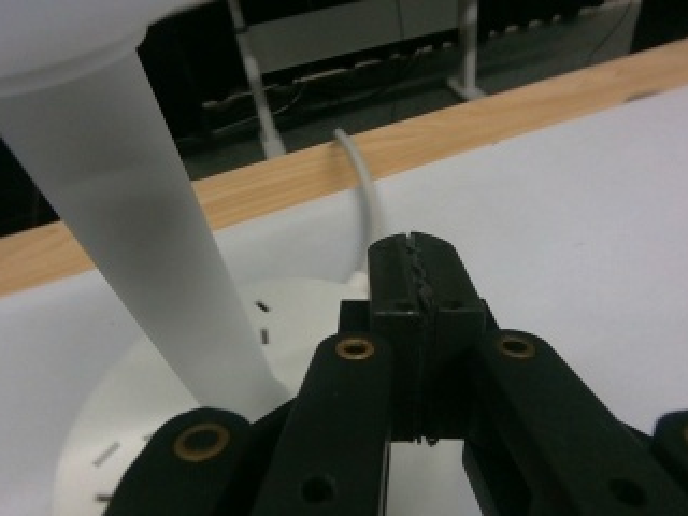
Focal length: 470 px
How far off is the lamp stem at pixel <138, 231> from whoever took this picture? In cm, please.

8.4

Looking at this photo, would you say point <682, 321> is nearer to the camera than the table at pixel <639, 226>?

Yep.

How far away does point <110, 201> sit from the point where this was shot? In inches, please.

3.1

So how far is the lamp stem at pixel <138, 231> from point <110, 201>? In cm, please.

0.8

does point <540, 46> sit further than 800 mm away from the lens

Yep.

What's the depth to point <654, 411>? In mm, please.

150

